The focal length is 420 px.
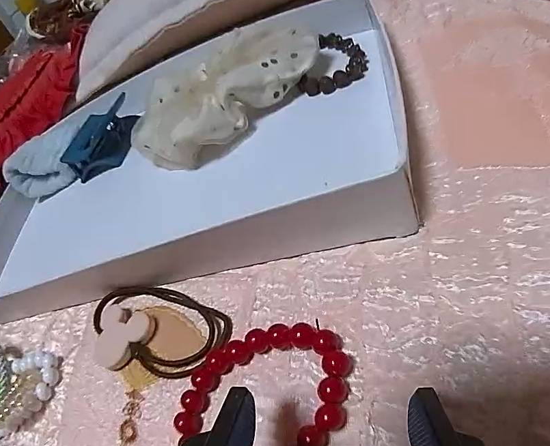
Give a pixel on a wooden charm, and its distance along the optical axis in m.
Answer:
(156, 333), 0.183 m

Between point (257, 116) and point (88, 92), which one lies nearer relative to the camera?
point (257, 116)

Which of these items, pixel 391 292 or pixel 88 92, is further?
pixel 88 92

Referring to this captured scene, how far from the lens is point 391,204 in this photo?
0.148 metres

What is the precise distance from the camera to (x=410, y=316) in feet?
0.449

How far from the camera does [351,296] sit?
0.153 metres

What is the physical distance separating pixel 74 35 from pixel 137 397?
460 mm

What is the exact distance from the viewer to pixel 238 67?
0.813 feet

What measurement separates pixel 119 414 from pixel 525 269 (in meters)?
0.176

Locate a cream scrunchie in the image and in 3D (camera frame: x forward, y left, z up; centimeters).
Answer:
[218,94], at (24.0, 3.4, 7.6)

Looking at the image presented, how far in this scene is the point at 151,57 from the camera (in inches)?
16.49

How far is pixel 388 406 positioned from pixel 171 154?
0.611ft

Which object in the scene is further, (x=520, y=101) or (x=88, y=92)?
(x=88, y=92)

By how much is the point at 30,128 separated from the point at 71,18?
22.53 inches

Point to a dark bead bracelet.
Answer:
(340, 64)

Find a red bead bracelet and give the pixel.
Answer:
(279, 395)

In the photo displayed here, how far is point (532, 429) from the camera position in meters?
0.094

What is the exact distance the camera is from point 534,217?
13.8cm

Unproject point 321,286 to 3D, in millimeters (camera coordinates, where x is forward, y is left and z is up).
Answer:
(161, -18, -25)

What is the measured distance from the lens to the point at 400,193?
143 millimetres

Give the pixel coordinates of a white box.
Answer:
[210, 218]

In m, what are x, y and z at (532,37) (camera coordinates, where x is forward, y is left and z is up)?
(0.198, -0.145, 0.117)
